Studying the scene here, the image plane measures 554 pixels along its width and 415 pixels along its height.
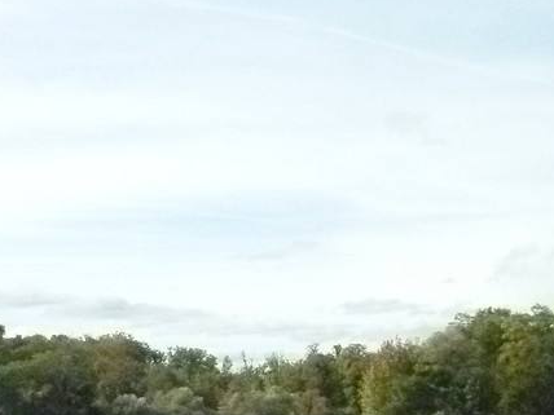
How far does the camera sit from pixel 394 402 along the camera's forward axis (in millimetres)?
50445

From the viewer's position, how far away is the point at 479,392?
169 feet

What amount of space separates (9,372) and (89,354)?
3.94 meters

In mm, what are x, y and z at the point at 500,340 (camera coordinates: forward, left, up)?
(53613, -8164, -4911)

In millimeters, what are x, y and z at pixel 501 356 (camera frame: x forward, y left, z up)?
(52062, -7980, -5325)

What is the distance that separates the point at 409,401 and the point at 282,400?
441 centimetres

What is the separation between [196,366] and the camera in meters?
50.9

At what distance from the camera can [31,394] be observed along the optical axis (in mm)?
45618

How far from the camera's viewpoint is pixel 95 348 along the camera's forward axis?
49500mm

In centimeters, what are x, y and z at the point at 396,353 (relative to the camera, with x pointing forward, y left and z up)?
(5223, -430, -527)

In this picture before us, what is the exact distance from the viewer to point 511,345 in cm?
5259

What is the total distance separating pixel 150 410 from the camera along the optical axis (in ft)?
156

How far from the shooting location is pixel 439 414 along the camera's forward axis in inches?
1962

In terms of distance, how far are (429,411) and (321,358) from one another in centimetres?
612

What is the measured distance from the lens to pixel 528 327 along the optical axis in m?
53.5
